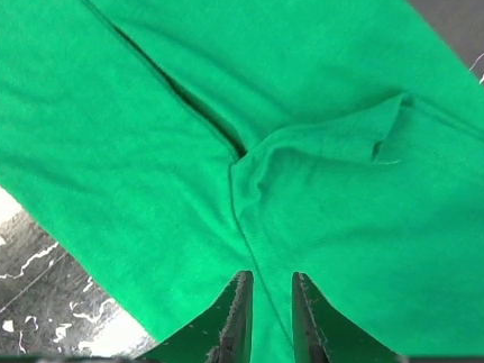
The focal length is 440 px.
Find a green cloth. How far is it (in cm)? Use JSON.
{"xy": [202, 116], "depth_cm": 22.5}
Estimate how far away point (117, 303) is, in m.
0.243
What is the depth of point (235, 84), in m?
0.222
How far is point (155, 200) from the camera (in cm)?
23.1
